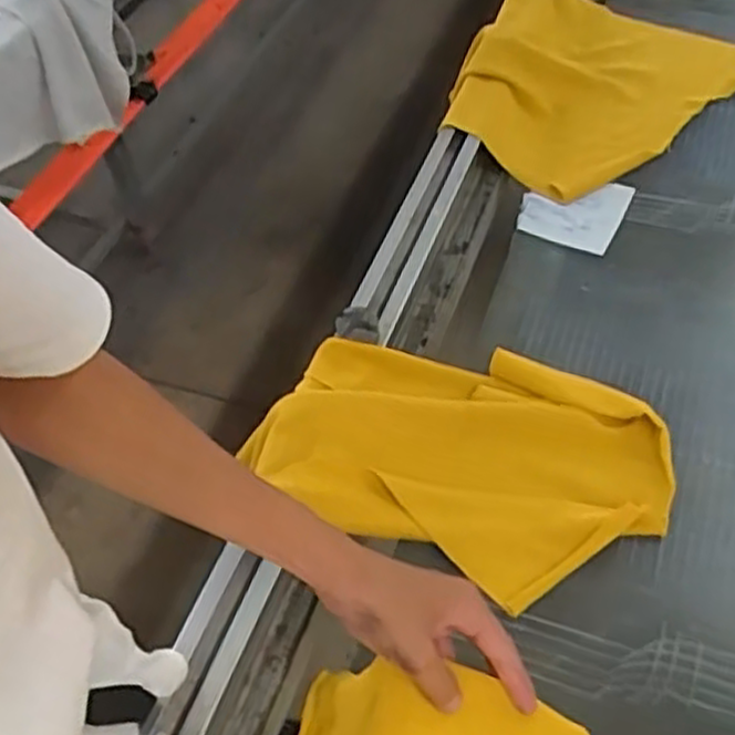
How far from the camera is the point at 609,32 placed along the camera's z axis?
1.044 meters

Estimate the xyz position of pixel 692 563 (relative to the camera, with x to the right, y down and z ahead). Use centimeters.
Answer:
(24.9, 15.1, 62.9)

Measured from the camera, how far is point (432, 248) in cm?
83.7

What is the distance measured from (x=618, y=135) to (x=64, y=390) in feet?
2.347

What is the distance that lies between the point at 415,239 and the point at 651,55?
0.435 metres

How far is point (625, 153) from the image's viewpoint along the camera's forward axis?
0.907m

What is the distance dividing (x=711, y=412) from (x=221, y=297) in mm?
1336

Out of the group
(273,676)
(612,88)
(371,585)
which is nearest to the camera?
(371,585)

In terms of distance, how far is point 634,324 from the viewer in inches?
31.00

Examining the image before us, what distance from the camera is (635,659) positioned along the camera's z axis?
58.2 centimetres

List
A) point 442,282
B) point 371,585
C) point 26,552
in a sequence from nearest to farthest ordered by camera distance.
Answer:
point 26,552 < point 371,585 < point 442,282

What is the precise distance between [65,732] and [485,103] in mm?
801

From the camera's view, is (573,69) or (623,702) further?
(573,69)

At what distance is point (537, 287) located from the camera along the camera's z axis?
828mm

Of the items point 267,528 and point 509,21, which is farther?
point 509,21

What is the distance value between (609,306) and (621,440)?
0.173 metres

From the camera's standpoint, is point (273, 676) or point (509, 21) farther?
point (509, 21)

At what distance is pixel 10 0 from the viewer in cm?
116.5

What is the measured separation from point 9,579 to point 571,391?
47.2 centimetres

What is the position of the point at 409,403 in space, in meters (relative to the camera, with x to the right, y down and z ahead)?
(0.035, 0.030, 0.689)

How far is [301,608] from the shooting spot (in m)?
0.626

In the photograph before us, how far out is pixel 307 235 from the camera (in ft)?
6.323

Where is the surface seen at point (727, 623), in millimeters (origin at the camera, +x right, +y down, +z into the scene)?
(261, 185, 594)
